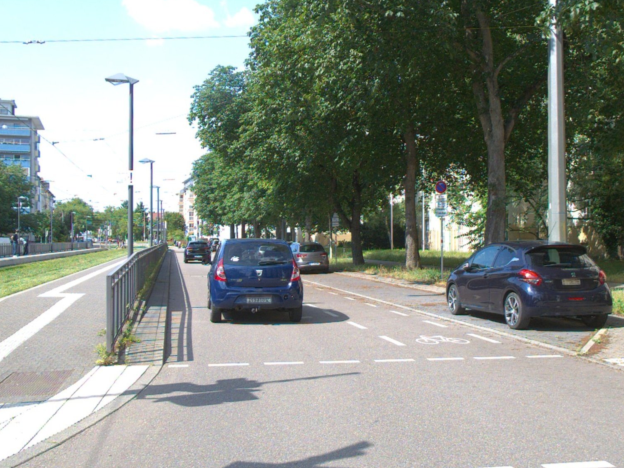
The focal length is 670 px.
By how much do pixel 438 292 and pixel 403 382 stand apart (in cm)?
1244

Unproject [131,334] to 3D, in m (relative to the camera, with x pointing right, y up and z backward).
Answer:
(-2.43, -1.30, -9.05)

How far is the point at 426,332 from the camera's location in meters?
11.0

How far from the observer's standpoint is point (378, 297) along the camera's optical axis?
1800 centimetres

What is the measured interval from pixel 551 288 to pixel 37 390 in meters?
8.01

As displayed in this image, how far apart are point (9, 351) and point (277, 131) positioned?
22177mm

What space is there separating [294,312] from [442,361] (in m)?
4.40

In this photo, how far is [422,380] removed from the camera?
7.21 metres

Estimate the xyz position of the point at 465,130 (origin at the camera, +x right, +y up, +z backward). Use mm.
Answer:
(5305, 3397, -23243)

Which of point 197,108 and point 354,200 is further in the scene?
point 354,200

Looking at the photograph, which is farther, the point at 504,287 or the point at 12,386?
the point at 504,287

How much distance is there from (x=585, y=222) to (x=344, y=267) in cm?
2177

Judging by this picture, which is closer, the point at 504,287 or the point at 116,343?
the point at 116,343

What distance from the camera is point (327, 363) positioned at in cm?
826

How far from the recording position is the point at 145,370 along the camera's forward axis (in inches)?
296

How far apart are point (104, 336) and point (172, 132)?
36458mm

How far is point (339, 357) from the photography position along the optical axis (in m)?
8.59

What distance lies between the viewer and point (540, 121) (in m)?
23.5

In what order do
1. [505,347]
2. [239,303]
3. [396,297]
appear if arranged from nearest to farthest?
1. [505,347]
2. [239,303]
3. [396,297]

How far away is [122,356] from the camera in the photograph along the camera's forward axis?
820 centimetres

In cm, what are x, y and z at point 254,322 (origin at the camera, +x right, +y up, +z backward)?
(-105, -154, -1226)

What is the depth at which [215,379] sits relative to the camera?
7180 mm

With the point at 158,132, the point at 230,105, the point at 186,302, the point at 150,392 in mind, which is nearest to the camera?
the point at 150,392
